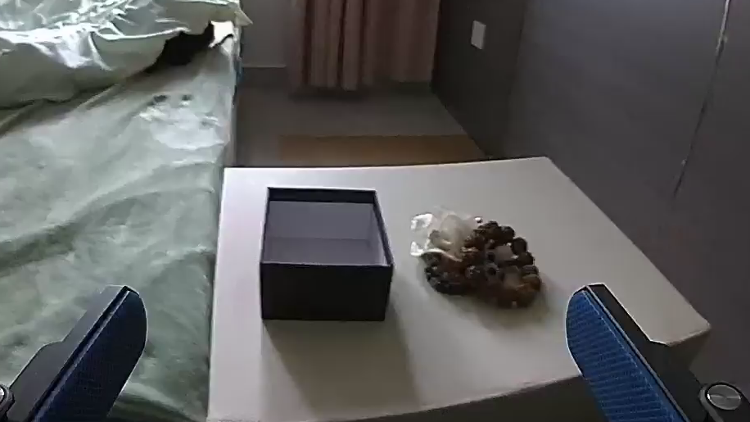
| the black box near (328, 264) → the green sheet near (42, 205) length | 0.346 meters. |
| closer to camera (the green sheet near (42, 205) vs the black box) | The black box. |
| true width of the black box | 0.105 meters. |
